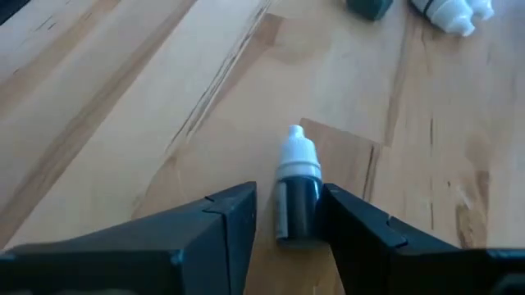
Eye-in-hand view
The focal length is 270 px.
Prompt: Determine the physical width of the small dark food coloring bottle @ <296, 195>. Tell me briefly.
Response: The real-world width of the small dark food coloring bottle @ <296, 195> is close to 1.8 cm.

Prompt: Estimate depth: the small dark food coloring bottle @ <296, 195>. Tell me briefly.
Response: The small dark food coloring bottle @ <296, 195> has a depth from the camera of 9.9 cm.

